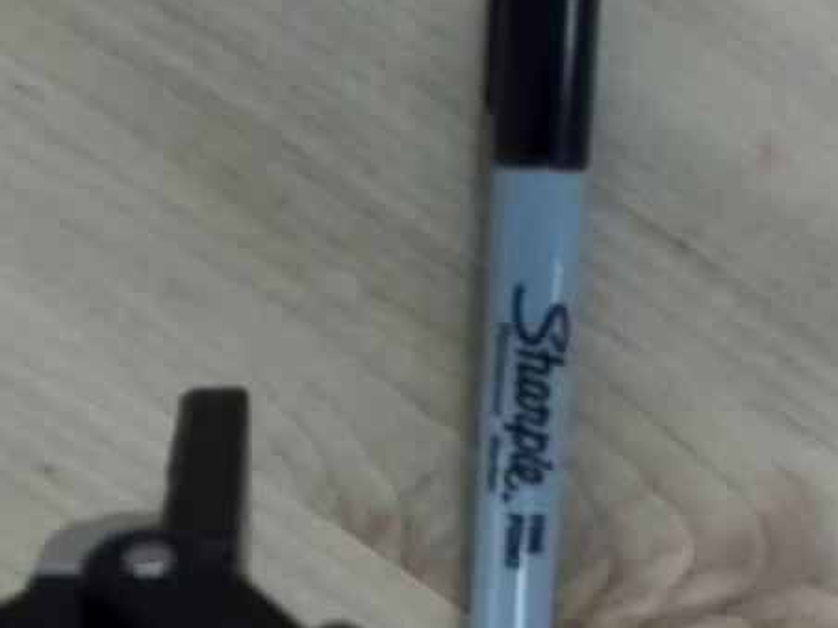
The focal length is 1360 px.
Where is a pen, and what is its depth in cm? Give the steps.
Pixel: (531, 384)
Opposite edges: (483, 253), (579, 258)
Apparent span = √((579 - 483)² + (258 - 253)²) = 96 px
Physical span ≈ 1.3 cm
Distance = focal length · physical span / apparent span = 1360 · 1.3 / 96 = 18.4 cm
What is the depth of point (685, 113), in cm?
18.4
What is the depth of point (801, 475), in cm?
18.8
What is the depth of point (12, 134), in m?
0.20
